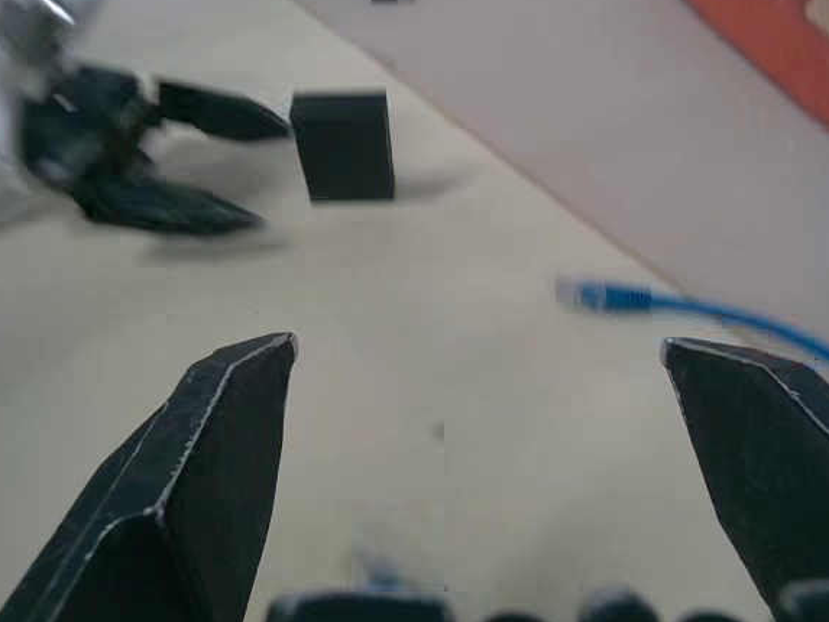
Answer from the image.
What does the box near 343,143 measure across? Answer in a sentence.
To grasp the box near 343,143, the gripper must open about 43 millimetres.

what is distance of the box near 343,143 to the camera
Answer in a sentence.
The box near 343,143 is at a depth of 263 millimetres.

